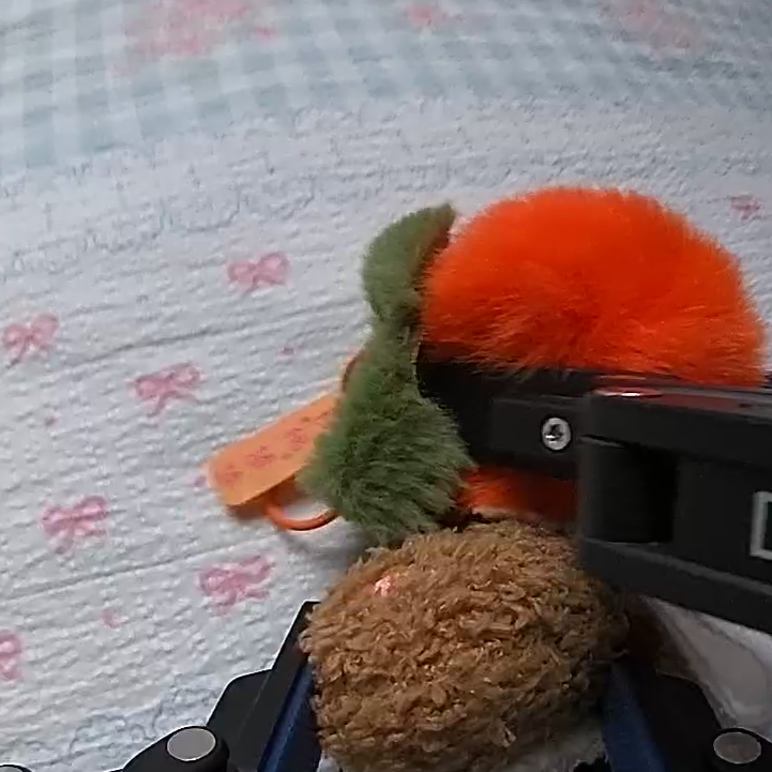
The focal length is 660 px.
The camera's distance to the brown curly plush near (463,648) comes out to 9.5 centimeters.
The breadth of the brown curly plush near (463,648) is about 5.0 centimeters.
